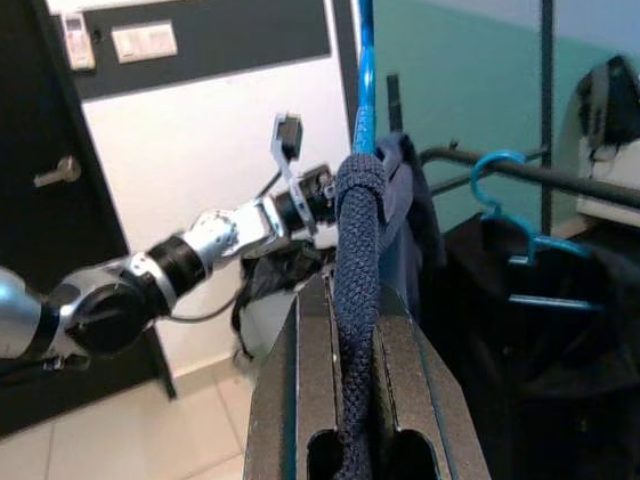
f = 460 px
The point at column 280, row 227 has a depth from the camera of 0.455 m.
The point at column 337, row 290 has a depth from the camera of 0.087 m.
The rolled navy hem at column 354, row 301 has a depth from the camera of 0.084 m.
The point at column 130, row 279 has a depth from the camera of 0.370 m.
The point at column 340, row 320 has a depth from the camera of 0.082 m.
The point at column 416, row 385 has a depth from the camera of 0.072 m.
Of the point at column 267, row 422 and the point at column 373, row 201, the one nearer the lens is the point at column 267, row 422.
